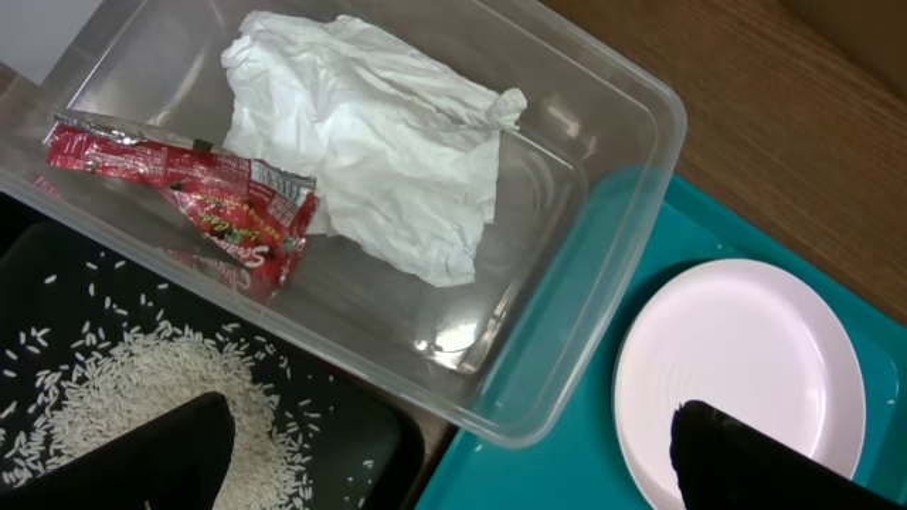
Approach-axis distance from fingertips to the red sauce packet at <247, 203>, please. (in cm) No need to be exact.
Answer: 18 centimeters.
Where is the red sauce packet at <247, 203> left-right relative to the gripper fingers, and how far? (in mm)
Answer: Left by 118 millimeters.
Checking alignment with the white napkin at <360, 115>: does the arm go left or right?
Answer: Left.
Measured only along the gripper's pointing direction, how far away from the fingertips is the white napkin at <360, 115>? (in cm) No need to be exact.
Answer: 21 centimeters.
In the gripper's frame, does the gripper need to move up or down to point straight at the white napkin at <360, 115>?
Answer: Up.
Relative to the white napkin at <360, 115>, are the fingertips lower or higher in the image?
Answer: Lower.
